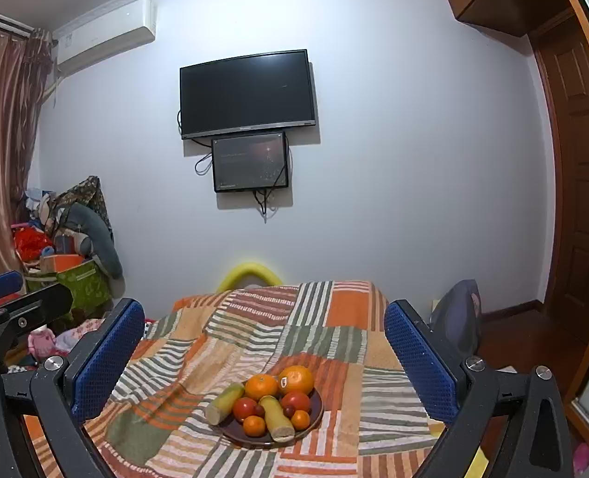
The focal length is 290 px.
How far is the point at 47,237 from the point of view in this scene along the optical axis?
129.5 centimetres

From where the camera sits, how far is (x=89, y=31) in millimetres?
1183

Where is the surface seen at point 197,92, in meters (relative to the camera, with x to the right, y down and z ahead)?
(-0.508, -0.786, 1.331)

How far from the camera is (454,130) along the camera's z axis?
4.580 feet

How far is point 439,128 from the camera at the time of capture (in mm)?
1401

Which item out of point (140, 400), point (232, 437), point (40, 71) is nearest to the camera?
point (232, 437)

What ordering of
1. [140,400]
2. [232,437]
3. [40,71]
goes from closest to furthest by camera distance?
[232,437] → [140,400] → [40,71]

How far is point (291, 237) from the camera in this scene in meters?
1.546

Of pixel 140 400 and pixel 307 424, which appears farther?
pixel 140 400

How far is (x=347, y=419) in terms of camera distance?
407mm

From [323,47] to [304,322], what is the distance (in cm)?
141.8

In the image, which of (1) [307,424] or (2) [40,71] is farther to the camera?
(2) [40,71]

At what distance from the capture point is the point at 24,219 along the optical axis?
1342 millimetres

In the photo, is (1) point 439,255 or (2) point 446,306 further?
(1) point 439,255

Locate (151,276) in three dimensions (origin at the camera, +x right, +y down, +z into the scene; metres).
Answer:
(-0.880, 0.247, 1.620)

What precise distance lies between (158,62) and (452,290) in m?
2.198

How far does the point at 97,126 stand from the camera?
144.6cm

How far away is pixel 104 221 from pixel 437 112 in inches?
82.72

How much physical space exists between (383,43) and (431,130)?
57.3 centimetres

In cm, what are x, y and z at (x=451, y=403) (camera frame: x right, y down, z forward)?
(5.3, 5.4, 7.2)

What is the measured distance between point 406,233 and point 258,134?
3.148 feet

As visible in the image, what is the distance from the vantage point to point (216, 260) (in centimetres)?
158.5

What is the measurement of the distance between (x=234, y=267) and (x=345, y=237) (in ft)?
2.085
